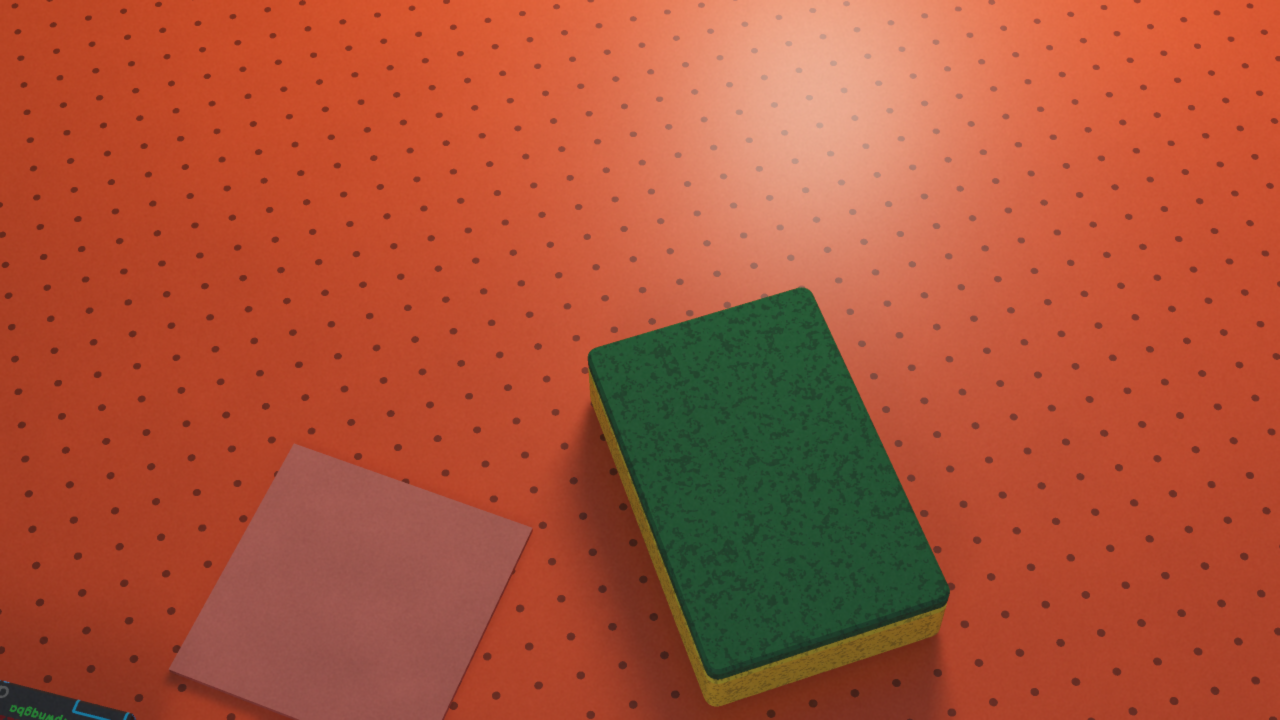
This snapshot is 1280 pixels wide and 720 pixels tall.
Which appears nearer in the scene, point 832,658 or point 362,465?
point 832,658

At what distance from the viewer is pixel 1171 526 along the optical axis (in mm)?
590

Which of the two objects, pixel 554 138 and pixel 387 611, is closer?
pixel 387 611

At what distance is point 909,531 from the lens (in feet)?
1.840

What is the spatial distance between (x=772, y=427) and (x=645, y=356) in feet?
0.145

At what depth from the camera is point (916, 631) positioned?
1.847 ft

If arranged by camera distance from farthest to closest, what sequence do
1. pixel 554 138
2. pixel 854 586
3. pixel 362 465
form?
pixel 554 138
pixel 362 465
pixel 854 586

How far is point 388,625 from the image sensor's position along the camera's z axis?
1.885 ft

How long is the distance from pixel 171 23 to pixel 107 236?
9.1cm

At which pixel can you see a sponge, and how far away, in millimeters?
(764, 496), 567 millimeters

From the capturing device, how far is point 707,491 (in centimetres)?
56.8

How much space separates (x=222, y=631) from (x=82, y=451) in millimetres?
79

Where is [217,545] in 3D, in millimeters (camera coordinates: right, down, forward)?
(-125, 55, 591)

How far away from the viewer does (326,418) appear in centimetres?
61.3

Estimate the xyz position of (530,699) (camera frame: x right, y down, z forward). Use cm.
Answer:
(-3.1, 9.6, 56.4)

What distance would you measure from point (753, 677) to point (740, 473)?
0.059 metres

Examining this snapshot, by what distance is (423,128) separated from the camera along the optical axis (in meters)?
0.672

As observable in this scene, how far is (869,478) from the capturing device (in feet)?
1.870
